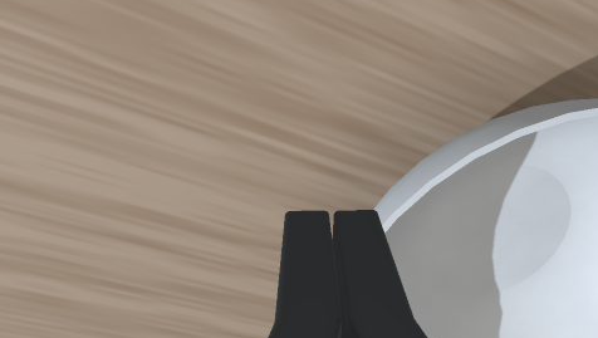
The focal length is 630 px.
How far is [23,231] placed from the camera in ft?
0.881

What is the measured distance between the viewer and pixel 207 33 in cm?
23.9

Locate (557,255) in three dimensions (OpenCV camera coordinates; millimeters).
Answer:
(133, 45, 325)

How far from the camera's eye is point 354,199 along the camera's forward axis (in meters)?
0.290

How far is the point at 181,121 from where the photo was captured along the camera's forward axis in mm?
255

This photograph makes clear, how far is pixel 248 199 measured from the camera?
280 mm

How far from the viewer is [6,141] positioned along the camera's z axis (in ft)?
0.810

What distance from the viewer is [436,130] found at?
0.914 feet

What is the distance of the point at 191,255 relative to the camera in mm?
290
